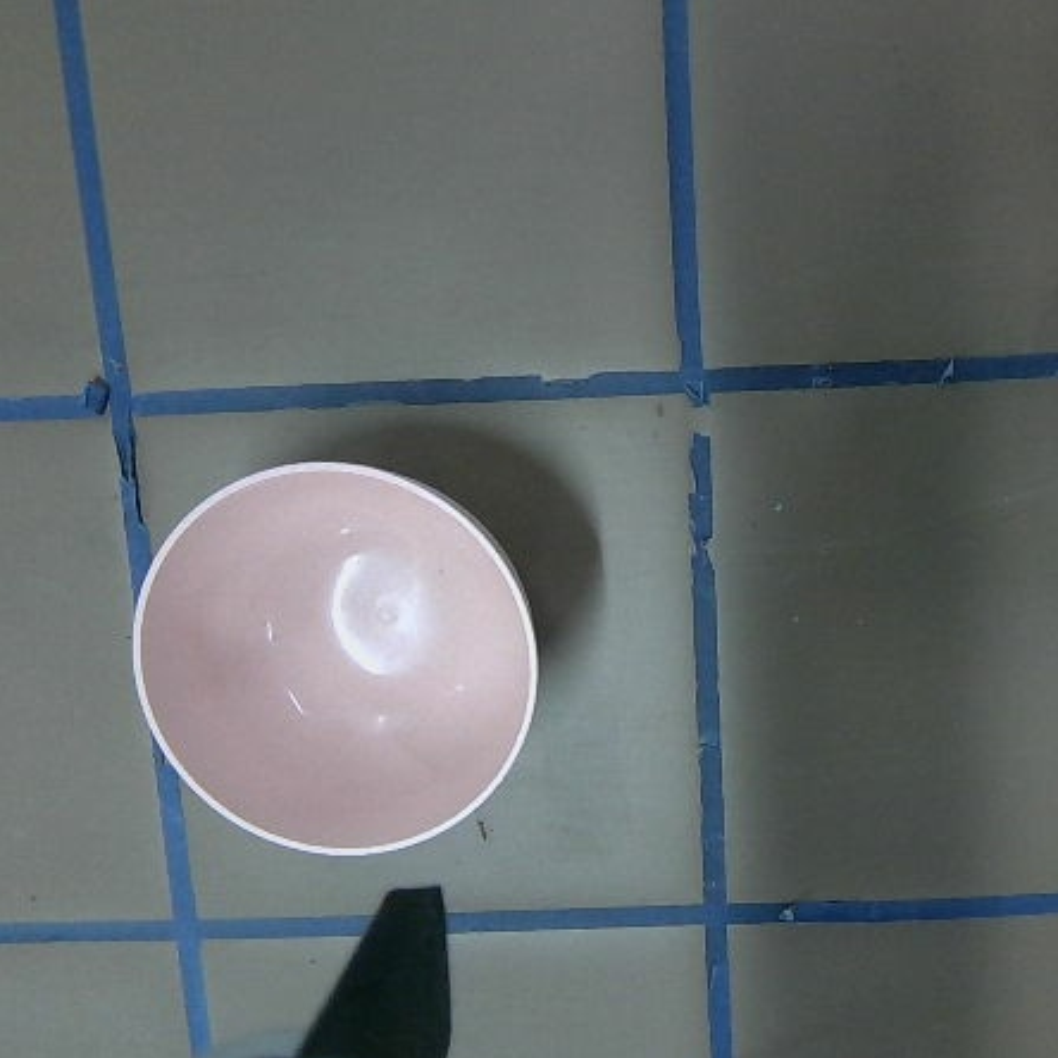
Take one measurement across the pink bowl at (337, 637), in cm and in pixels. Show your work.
Real size ≈ 14.7 cm
Edge pixels: (334, 463), (334, 854)
Size in the image = 854 − 463 = 391 px
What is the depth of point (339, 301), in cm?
44.9
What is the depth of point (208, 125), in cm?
43.8
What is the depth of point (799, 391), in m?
0.45
